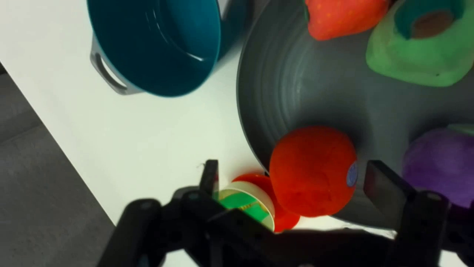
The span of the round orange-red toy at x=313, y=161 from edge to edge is 2.8 in.
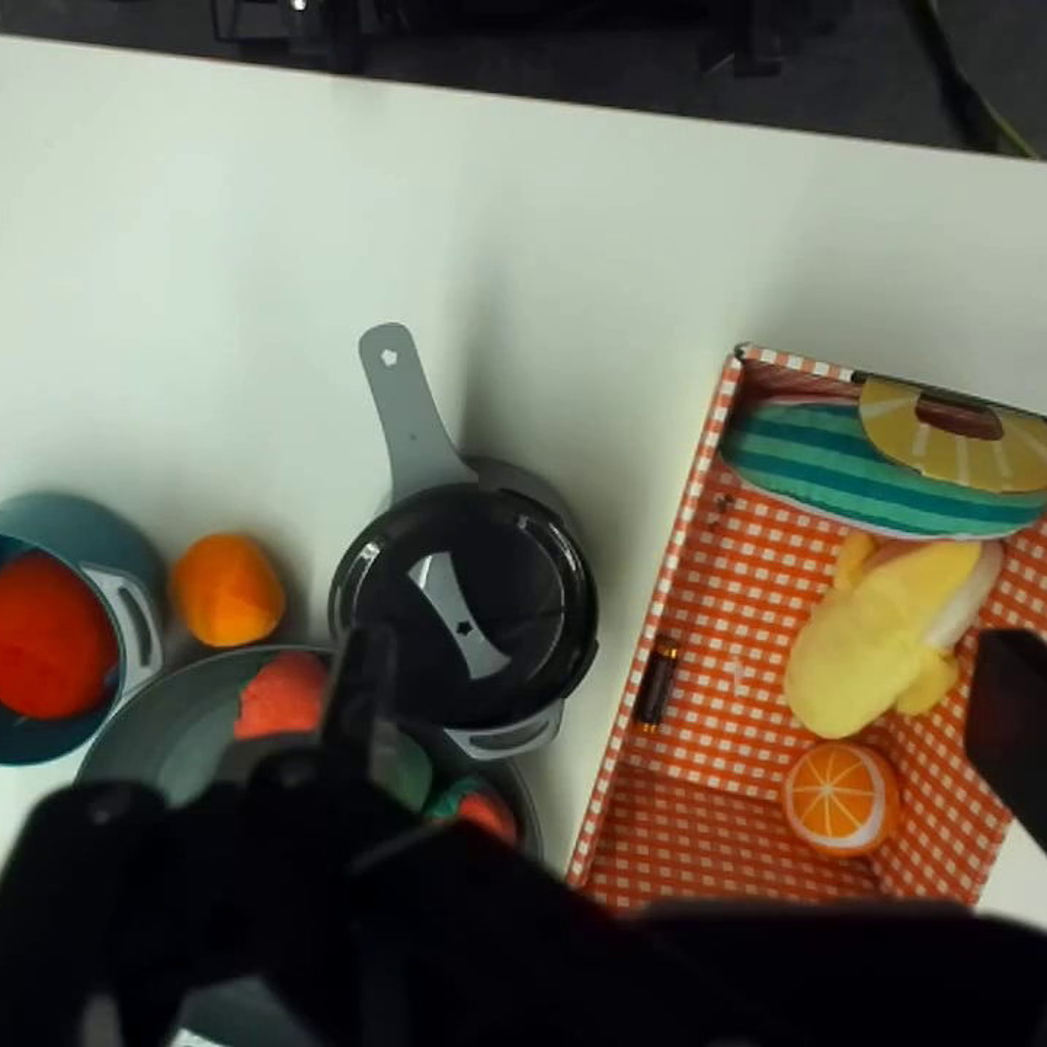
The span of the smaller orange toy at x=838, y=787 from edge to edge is 2.1 in.
